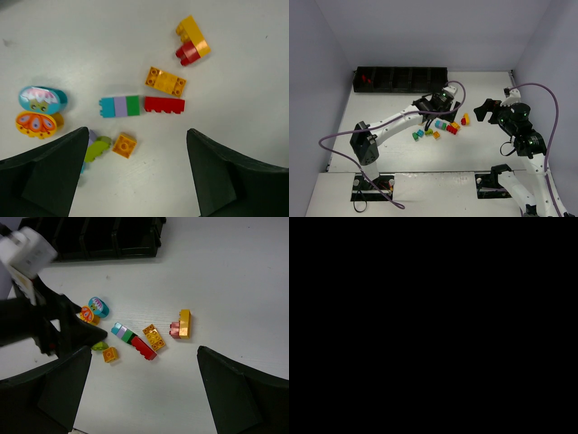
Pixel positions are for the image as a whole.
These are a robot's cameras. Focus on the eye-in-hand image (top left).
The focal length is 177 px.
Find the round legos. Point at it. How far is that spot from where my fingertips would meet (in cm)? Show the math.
Where the fingertips would meet: at (136, 131), depth: about 14.9 cm
Round legos: at (38, 100), depth: about 26.5 cm
Ahead = object depth - fingertip depth = 26.5 - 14.9 = 11.6 cm
Right of the fingertips: about -15.2 cm
Down from the fingertips: about -3.3 cm
Straight-line distance = sqrt(ahead^2 + right^2 + down^2) = sqrt(11.6^2 + (-15.2)^2 + (-3.3)^2) = 19.4 cm
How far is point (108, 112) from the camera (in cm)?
27.4
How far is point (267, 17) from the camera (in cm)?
29.9
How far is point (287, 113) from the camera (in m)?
0.322
